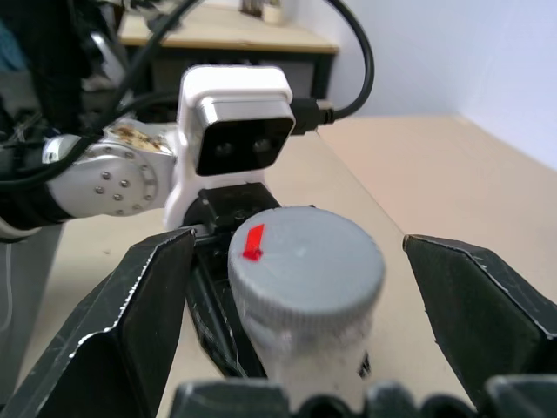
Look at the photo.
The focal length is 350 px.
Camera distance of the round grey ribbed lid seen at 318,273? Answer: 9.5 centimeters
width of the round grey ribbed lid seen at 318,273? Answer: 4.5 centimeters
